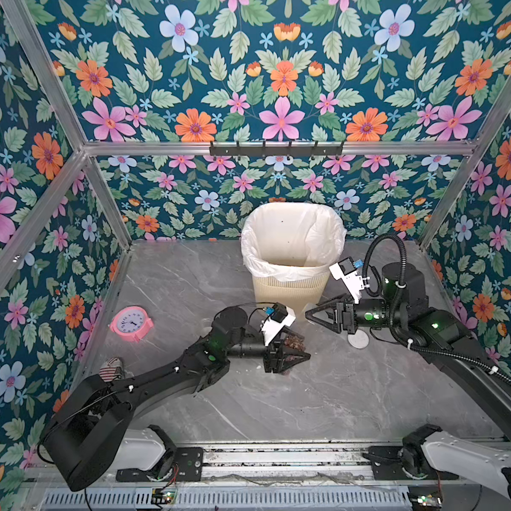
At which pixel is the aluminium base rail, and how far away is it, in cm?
(234, 476), 73.6 cm
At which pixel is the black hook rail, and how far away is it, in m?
(237, 150), 0.935 m
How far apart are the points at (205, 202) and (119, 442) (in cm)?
83.4
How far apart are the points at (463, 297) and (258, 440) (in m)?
0.810
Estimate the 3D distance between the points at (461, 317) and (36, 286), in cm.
128.8
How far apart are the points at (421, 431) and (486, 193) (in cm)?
72.7
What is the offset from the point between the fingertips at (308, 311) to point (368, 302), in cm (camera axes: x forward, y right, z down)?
-6.1, 10.7, -2.6
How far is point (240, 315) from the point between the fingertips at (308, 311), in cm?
15.0
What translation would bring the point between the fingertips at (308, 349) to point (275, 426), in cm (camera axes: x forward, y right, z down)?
9.9, -7.0, 22.5
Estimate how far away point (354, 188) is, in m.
1.086
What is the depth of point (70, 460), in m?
0.417
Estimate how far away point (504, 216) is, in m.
0.866
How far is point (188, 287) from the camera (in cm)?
109.2
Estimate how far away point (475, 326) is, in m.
0.992
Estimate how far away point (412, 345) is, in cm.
52.8
